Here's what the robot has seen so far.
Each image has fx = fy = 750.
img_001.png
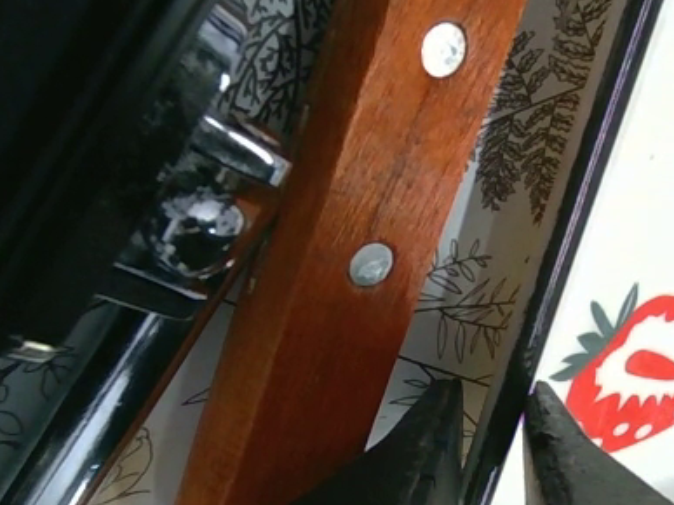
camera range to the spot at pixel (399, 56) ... 9.3 centimeters.
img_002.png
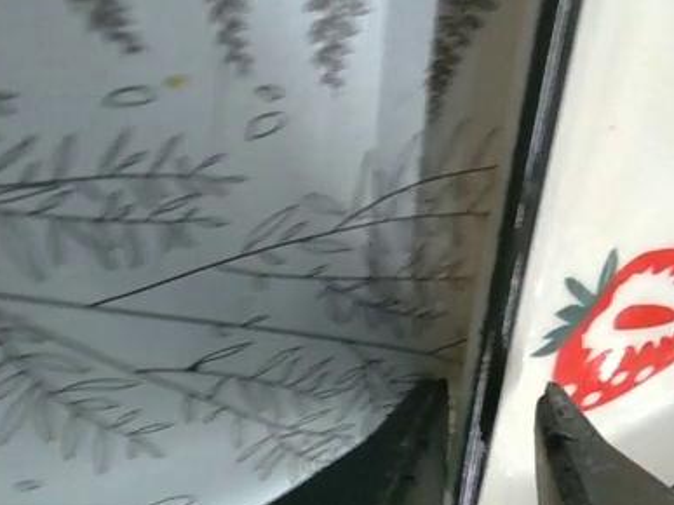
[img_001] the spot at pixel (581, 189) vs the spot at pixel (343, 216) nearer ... The spot at pixel (343, 216).
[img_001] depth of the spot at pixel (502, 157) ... 12.5 centimeters.
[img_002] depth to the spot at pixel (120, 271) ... 10.3 centimeters.
